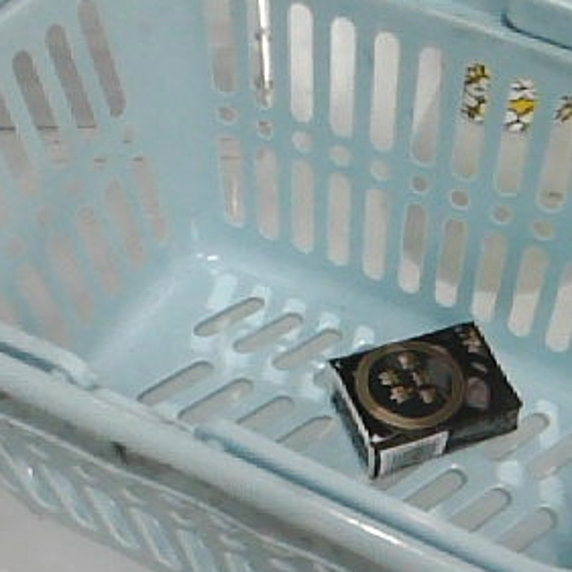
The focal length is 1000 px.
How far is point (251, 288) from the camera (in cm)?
50.2
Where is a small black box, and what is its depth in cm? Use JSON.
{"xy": [416, 397], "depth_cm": 43.7}
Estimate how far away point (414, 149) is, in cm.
41.9
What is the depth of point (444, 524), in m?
0.232
